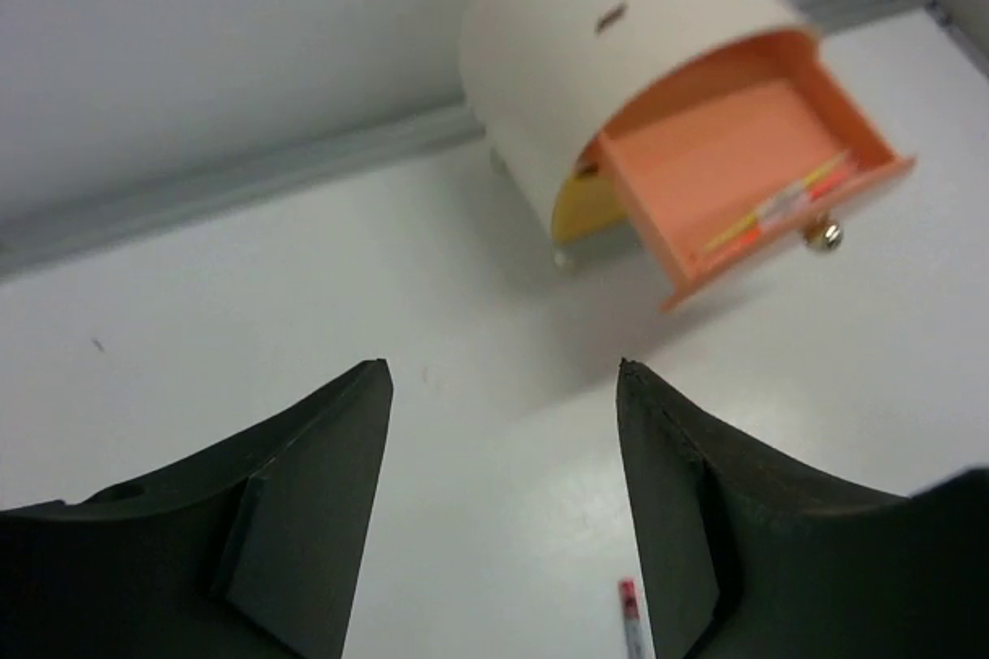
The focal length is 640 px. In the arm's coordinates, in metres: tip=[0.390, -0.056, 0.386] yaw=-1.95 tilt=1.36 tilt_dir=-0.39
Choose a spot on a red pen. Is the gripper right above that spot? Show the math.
Red pen: at (629, 604)
Going straight down, the gripper lands at: (483, 552)
Gap right in the picture: about 0.111 m
Gap up in the picture: about -0.038 m
Picture right, in the arm's axes = (cos(yaw), sin(yaw)) = (cos(-1.95), sin(-1.95)) = (-0.370, -0.929)
Picture up, in the arm's axes = (-sin(yaw), cos(yaw)) = (0.929, -0.370)
Move = gap right * picture right + gap up * picture up = 0.111 * (-0.370, -0.929) + (-0.038) * (0.929, -0.370) = (-0.076, -0.089) m
Target = tip + move = (0.390, -0.056) + (-0.076, -0.089) = (0.314, -0.145) m
Length of the move = sqrt((-0.076)^2 + (-0.089)^2) = 0.117 m
Lined up (within 0.02 m)? 0.117 >= 0.02, so no
